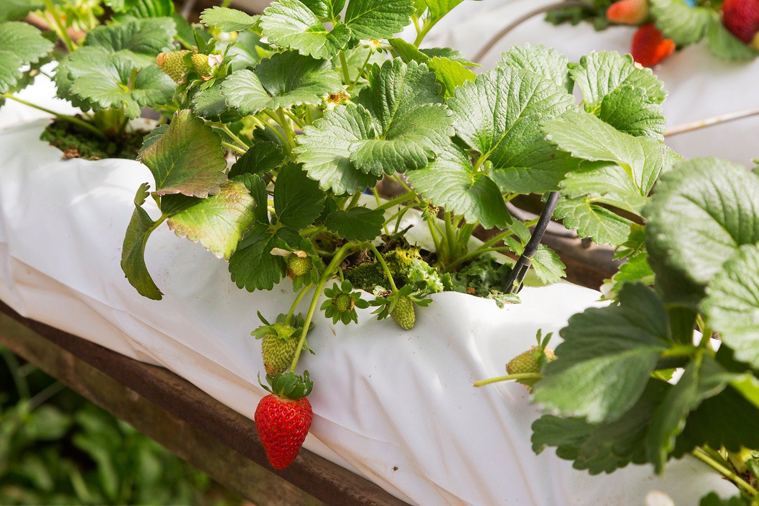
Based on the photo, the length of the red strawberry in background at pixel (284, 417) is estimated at 5.9 centimeters.
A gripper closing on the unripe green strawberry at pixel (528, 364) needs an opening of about 1.8 centimeters.
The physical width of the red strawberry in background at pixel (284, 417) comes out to 3.4 centimeters.
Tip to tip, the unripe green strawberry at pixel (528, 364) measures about 2.9 centimeters.
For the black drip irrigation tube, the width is 0.7 centimeters.
